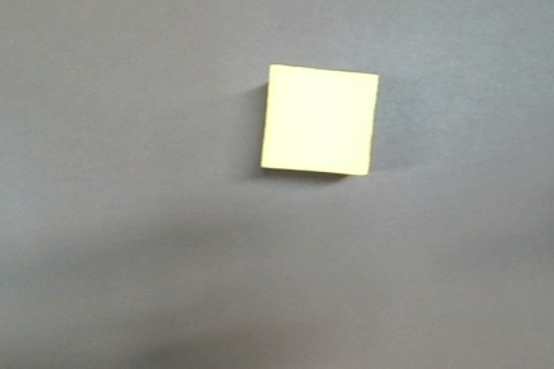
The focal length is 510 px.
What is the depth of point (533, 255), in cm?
36.7
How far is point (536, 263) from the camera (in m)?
0.368
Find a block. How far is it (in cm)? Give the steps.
Position in the image: (319, 112)
Edges: (266, 115), (372, 126)
Span in pixels = √((372 - 266)² + (126 - 115)²) = 107 px
True span ≈ 6.2 cm
Depth = focal length × true span / span in pixels = 510 × 6.2 / 107 = 29.6 cm
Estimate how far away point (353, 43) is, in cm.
34.7
